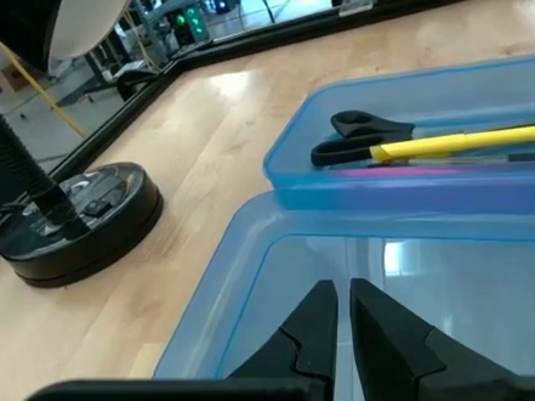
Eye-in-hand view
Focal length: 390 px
**I want to know the distance between the gripper fingertips and the yellow pencil seen at (481, 136).
A: 216 mm
B: 380 mm**
A

